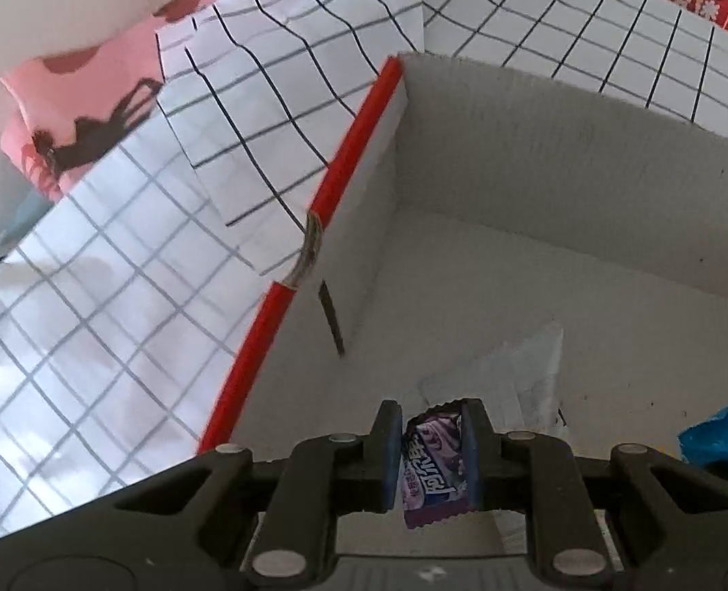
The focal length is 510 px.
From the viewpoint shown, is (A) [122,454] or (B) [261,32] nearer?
(A) [122,454]

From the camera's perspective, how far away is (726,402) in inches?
7.63

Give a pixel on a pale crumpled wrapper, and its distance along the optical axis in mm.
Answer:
(516, 383), 203 mm

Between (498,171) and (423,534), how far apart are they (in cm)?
15.7

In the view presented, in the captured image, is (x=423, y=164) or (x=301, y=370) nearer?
(x=301, y=370)

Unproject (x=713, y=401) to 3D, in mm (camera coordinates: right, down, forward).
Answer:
(161, 51, 195)

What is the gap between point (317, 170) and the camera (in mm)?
275

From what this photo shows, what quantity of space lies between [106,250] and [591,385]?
24.5cm

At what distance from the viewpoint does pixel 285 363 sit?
0.154 meters

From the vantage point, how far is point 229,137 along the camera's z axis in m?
0.274

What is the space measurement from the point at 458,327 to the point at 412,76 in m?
0.110

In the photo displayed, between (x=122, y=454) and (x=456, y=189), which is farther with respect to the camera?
(x=456, y=189)

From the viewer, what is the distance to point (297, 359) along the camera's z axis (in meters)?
0.165

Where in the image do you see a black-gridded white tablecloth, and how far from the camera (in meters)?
[93,329], 0.225 meters

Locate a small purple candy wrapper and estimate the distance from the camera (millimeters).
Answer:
[432,467], 124 millimeters

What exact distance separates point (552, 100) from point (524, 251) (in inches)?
3.22

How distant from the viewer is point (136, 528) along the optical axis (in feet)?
0.215

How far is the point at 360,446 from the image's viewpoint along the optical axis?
0.101 m

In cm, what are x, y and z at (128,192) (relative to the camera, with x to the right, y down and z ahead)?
(-12.9, -5.5, 25.5)

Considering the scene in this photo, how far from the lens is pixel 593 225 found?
219 mm

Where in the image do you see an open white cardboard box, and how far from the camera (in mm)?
(608, 274), 229 mm
